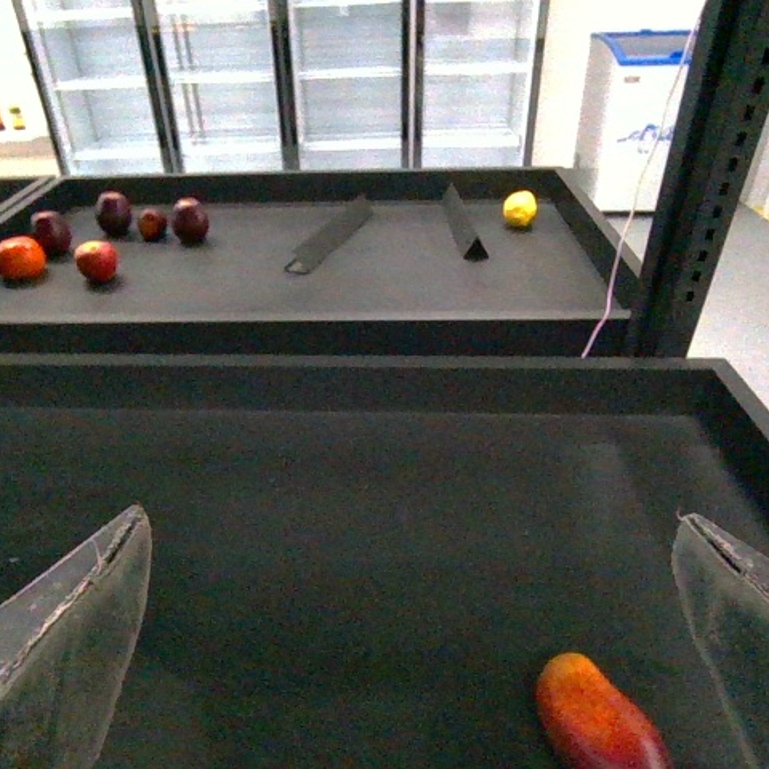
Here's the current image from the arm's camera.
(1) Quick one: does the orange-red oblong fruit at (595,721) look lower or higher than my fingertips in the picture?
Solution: lower
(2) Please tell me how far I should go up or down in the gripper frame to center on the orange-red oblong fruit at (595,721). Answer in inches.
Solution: 13.5 in down
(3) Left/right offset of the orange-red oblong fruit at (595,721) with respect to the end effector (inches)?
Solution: 6.0 in to the right
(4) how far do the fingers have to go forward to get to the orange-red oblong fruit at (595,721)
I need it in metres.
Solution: approx. 0.186 m
